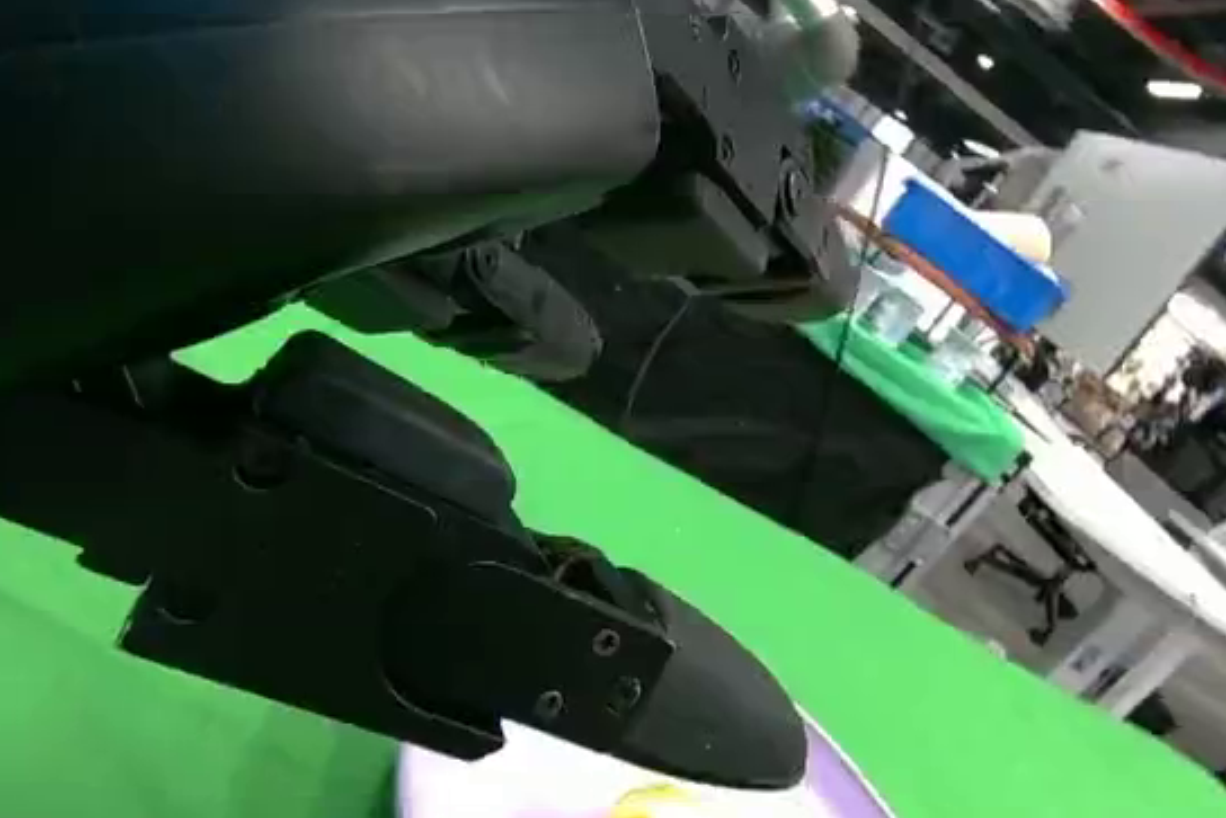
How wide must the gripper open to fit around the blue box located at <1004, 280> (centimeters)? 7.0 cm
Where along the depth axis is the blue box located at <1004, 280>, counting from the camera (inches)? 43.1 in
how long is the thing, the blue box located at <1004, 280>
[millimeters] 235 mm
